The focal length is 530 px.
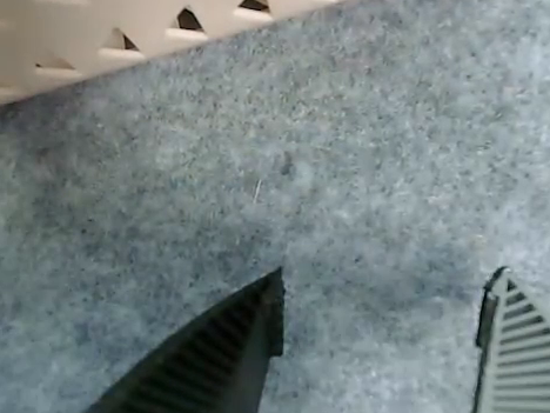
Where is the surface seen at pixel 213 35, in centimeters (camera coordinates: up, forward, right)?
(4.7, 14.7, -1.7)

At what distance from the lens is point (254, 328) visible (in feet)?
0.37

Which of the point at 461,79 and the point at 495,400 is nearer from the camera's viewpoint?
the point at 495,400

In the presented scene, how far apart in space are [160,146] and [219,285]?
42mm

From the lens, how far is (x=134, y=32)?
0.14 meters

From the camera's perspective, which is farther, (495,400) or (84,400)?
(84,400)

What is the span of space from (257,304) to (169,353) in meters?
0.03

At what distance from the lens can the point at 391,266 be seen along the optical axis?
0.14 meters

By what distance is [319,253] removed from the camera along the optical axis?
0.469ft

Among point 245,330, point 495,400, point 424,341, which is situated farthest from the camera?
point 424,341

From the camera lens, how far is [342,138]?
0.14 meters

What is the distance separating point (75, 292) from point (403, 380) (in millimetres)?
91

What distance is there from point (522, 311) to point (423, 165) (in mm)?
50

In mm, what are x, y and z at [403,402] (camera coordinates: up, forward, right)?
(-51, 137, 33)

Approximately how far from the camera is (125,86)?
153mm

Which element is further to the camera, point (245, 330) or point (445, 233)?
point (445, 233)

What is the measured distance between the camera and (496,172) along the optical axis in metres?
0.14

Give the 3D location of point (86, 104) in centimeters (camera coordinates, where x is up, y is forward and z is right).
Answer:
(2.9, 15.3, -5.3)

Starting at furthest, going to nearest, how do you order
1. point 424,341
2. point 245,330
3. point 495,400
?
point 424,341, point 245,330, point 495,400

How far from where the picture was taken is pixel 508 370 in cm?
9.0

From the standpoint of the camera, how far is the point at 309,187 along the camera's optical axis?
14.5 centimetres

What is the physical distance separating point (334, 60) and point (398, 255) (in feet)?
0.19

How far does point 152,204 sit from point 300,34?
63 millimetres
